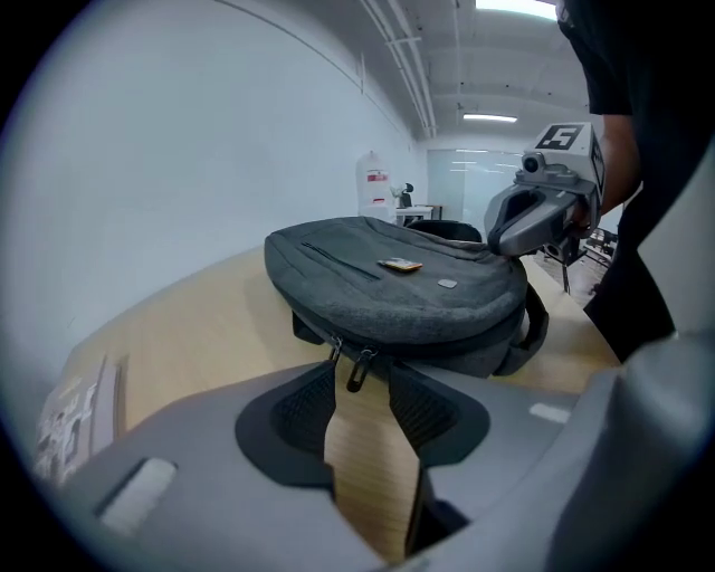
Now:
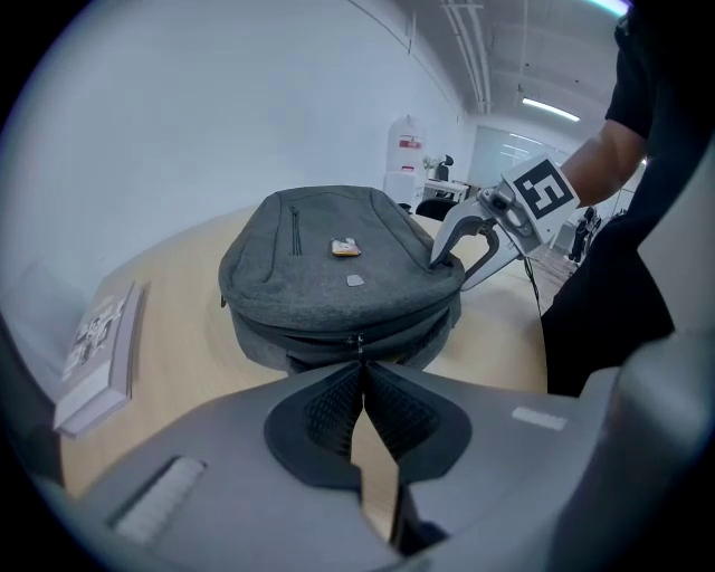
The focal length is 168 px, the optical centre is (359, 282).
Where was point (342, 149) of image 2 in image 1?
[317, 189]
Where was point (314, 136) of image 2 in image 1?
[291, 179]
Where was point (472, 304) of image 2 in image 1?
hidden
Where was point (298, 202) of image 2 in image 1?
[309, 237]
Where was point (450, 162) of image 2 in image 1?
[411, 189]
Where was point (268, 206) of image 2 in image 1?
[278, 243]
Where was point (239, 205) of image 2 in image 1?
[222, 254]
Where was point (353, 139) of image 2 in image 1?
[326, 179]
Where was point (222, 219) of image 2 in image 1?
[207, 270]
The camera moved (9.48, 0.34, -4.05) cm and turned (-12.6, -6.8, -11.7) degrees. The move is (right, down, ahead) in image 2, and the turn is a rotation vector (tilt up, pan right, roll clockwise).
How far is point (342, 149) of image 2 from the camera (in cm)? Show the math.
Match in image 1: (317, 189)
Lens distortion: too large to triangulate
Estimated depth ≈ 87.8 cm
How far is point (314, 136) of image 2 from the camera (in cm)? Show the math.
Match in image 1: (291, 179)
Lens distortion: too large to triangulate
Estimated depth ≈ 71.3 cm
